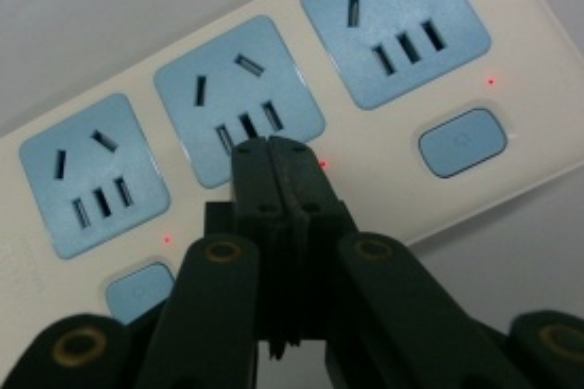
Question: If one arm comes in from the left edge of the photo and another from the right, which arm is farther from the strip, left or right?
Answer: left

Question: In top-left-origin pixel coordinates, would checking whether the y of the strip exceeds the y of the blue switch button at x=461, y=141 return true?
Answer: no

